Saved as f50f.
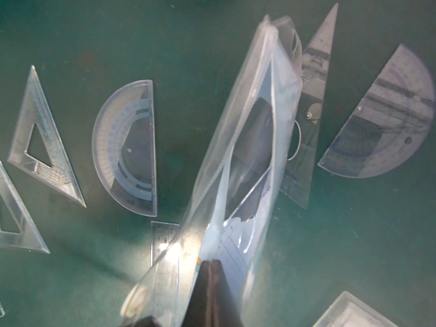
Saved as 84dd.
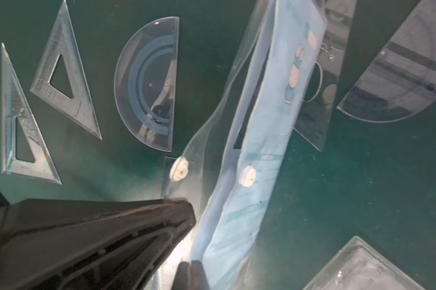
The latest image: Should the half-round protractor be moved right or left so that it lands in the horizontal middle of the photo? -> right
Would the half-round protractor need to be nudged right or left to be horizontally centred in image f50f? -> right
